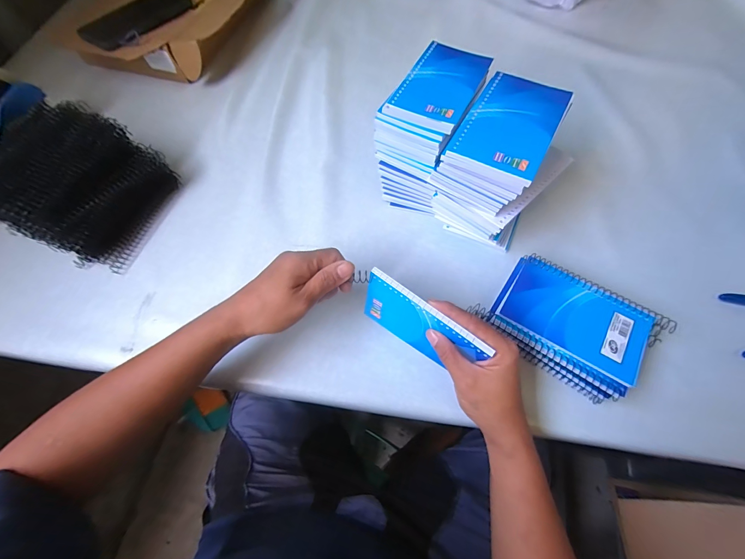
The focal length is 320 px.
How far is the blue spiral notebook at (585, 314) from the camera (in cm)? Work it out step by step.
Edges: (505, 282), (644, 352)
Actual size: about 15.8 cm
Size in the image = sqrt((644 - 505)^2 + (352 - 282)^2) = 156 px
Distance = focal length * actual size / size in the image = 320 * 15.8 / 156 = 32.4 cm
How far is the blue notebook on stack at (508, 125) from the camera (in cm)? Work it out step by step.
Edges: (529, 80), (483, 176)
Actual size: about 10.4 cm
Size in the image = sqrt((529 - 483)^2 + (176 - 80)^2) = 106 px
Distance = focal length * actual size / size in the image = 320 * 10.4 / 106 = 31.4 cm
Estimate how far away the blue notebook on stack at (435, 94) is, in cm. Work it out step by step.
Edges: (379, 110), (492, 59)
Actual size: about 14.1 cm
Size in the image = sqrt((492 - 379)^2 + (110 - 59)^2) = 124 px
Distance = focal length * actual size / size in the image = 320 * 14.1 / 124 = 36.4 cm
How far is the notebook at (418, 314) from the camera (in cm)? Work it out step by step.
Edges: (369, 272), (492, 357)
Actual size: about 14.8 cm
Size in the image = sqrt((492 - 369)^2 + (357 - 272)^2) = 150 px
Distance = focal length * actual size / size in the image = 320 * 14.8 / 150 = 31.6 cm
